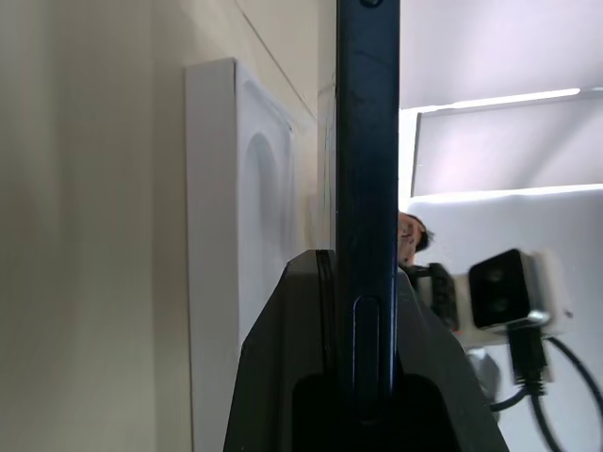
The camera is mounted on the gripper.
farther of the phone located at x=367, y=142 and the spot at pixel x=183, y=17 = spot at pixel x=183, y=17
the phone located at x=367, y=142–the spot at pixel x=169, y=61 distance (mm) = 115
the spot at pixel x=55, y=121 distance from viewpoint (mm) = 90
